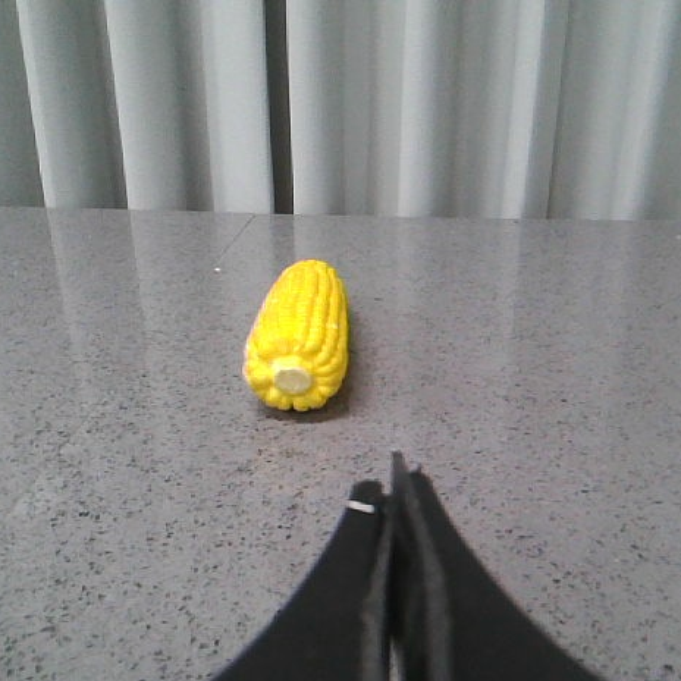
the corn at (295, 345) lateral side relative to the gripper: Left
TCP approach distance the corn at (295, 345): 0.217m
